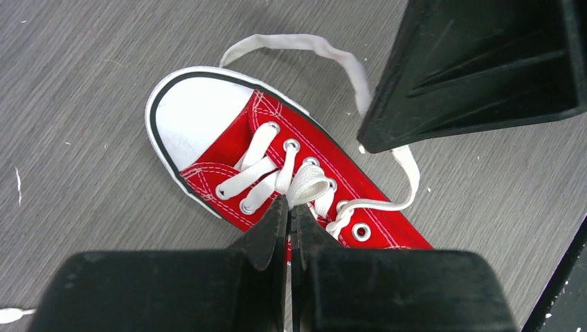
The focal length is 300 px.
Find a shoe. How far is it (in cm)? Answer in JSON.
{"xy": [245, 149], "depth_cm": 17.8}
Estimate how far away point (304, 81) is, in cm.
22.5
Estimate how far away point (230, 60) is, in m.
0.219
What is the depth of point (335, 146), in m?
0.189
